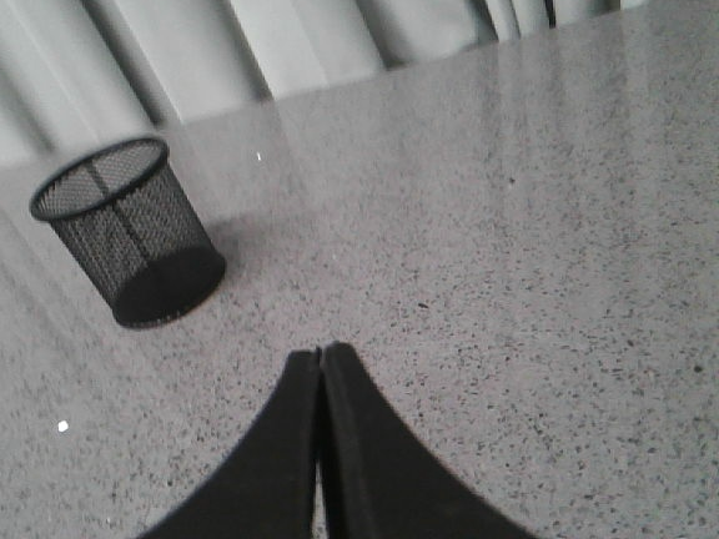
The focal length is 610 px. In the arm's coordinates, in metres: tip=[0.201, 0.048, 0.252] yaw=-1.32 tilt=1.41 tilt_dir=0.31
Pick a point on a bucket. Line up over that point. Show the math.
Bucket: at (129, 231)
Spot straight below the gripper: below the image
Gap right in the image: about -0.137 m
Gap up in the image: about 0.223 m
Image right, in the arm's axes = (cos(yaw), sin(yaw)) = (cos(-1.32), sin(-1.32)) = (0.248, -0.969)
Image up, in the arm's axes = (-sin(yaw), cos(yaw)) = (0.969, 0.248)
Move = gap right * image right + gap up * image up = -0.137 * (0.248, -0.969) + 0.223 * (0.969, 0.248) = (0.182, 0.188) m
Goal = tip + move = (0.201, 0.048) + (0.182, 0.188) = (0.383, 0.236) m
Length of the move = sqrt(0.182^2 + 0.188^2) = 0.262 m
Already lined up (within 0.02 m)? 0.262 >= 0.02, so no
